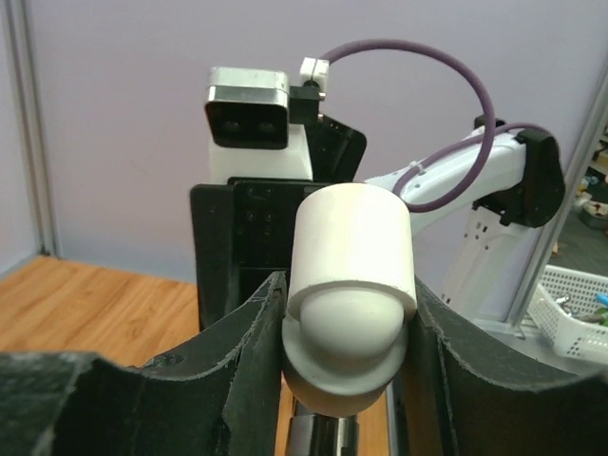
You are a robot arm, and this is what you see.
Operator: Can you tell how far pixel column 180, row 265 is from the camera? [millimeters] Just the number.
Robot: 928
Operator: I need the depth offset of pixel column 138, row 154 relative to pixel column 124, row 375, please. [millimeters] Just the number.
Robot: 804
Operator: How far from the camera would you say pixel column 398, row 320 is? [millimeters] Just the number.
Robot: 92
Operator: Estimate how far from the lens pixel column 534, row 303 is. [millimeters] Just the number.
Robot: 849
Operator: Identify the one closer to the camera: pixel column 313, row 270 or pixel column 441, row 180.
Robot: pixel column 313, row 270
